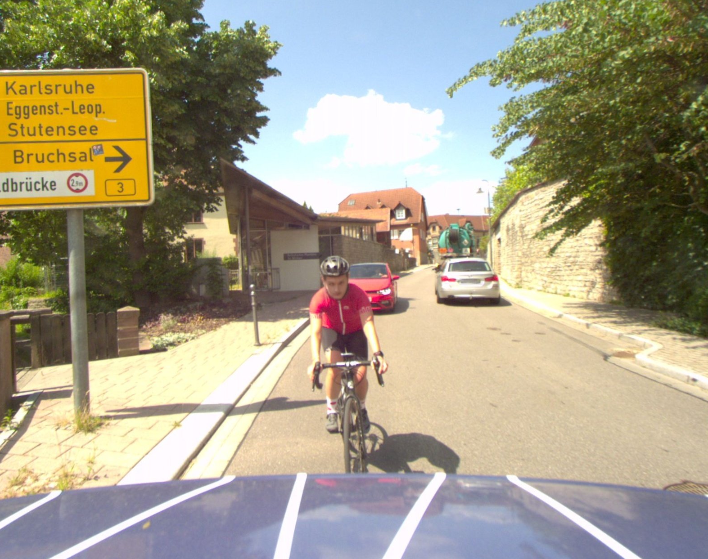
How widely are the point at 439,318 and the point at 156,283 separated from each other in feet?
29.3

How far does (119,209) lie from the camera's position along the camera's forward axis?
3.41 metres

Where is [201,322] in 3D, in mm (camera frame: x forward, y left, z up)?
(9462, 3732, -1030)

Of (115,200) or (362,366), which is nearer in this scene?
(362,366)

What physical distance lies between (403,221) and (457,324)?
48.1m

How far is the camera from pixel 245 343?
780 centimetres

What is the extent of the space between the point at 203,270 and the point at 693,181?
47.9ft

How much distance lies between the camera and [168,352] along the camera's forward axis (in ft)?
22.0

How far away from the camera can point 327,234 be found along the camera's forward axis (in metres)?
23.4

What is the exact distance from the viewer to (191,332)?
876cm

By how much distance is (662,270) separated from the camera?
10009 mm

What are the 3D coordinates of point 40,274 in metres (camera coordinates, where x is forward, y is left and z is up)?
(17.87, 15.16, 0.21)

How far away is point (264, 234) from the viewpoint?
22.4 meters

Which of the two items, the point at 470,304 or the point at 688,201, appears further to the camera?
the point at 470,304

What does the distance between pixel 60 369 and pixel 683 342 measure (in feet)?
33.1

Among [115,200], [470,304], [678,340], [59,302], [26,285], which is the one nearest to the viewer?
[115,200]

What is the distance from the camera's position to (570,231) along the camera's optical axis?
9.84m

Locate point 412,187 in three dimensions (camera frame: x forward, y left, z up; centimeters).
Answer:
(6281, -819, 1382)

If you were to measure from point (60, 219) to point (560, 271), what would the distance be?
48.3 feet

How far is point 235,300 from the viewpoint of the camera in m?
15.3

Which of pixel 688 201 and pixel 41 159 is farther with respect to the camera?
pixel 688 201

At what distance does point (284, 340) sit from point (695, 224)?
8182 mm

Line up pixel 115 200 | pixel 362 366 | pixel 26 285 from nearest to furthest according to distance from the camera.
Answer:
pixel 362 366, pixel 115 200, pixel 26 285
